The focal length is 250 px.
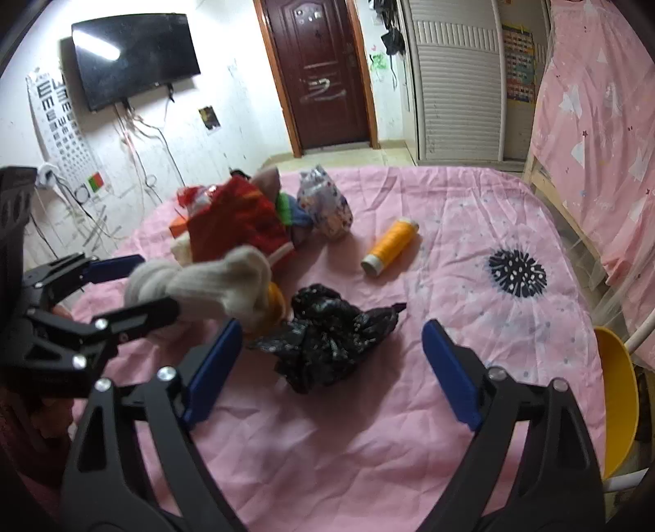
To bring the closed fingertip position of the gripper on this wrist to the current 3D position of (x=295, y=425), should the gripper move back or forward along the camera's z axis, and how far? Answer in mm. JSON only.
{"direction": "back", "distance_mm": 18}

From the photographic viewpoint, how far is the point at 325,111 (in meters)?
2.244

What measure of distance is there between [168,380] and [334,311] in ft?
0.280

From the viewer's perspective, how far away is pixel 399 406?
4.37 inches

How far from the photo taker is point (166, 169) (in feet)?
3.763

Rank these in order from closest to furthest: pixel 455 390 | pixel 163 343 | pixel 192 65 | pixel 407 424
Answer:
pixel 455 390
pixel 407 424
pixel 163 343
pixel 192 65

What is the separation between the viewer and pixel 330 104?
219.0cm

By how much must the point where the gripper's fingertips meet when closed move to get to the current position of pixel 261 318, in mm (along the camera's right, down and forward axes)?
(-39, -4, 0)

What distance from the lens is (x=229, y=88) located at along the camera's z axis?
171.5cm

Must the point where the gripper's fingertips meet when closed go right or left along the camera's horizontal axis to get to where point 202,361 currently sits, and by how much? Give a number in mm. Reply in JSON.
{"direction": "left", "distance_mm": 46}

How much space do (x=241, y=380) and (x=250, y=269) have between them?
0.247 feet

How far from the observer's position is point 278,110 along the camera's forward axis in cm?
221.0

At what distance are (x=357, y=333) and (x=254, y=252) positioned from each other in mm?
66

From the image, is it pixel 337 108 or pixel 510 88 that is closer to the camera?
pixel 510 88

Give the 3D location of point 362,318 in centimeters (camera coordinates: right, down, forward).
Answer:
(1.6, 3.1, 12.6)

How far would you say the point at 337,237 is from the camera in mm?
211

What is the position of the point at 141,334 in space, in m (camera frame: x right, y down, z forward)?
(-0.101, 0.040, 0.101)

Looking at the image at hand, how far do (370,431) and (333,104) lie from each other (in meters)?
2.640

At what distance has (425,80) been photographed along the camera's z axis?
4.526ft

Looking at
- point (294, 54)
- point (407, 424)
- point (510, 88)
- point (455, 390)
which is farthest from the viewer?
point (294, 54)

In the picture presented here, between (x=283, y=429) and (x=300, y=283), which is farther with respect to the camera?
(x=300, y=283)

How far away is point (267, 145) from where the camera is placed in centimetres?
248.8

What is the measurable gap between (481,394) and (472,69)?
2.077 meters

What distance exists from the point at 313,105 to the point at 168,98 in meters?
1.503

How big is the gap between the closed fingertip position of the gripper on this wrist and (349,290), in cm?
5.0

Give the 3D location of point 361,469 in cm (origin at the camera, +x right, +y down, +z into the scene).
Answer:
(1.4, 10.0, 8.8)

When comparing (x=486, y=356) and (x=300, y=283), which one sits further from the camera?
(x=300, y=283)
